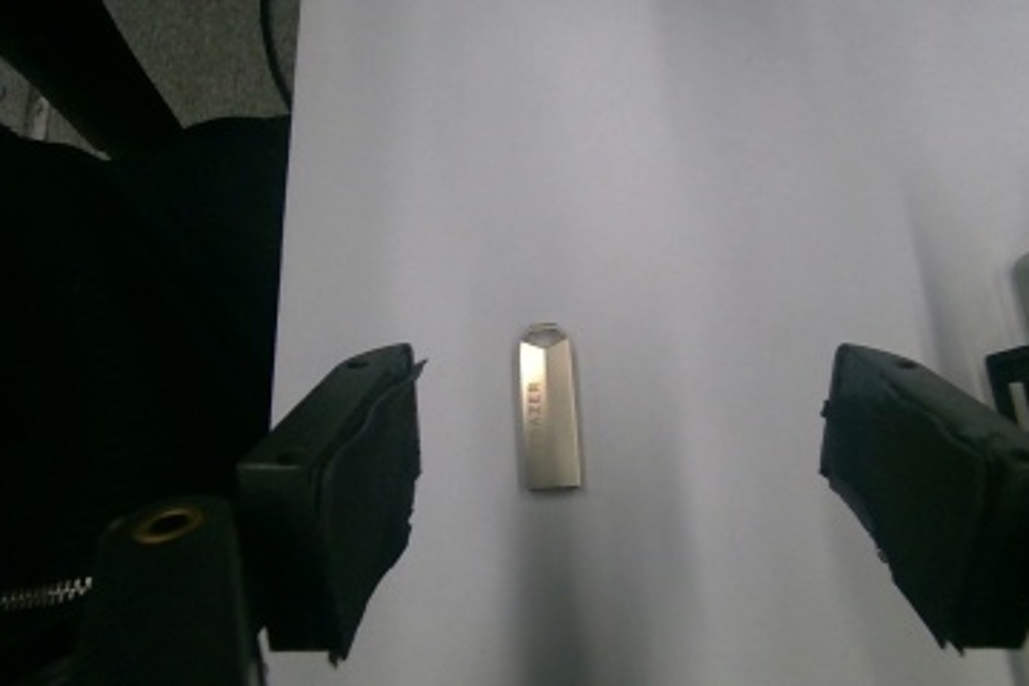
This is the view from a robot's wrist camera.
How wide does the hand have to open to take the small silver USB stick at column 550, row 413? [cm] 1.3 centimeters
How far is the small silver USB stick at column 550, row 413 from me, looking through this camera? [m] 0.143 meters
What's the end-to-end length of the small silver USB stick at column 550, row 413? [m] 0.039 meters
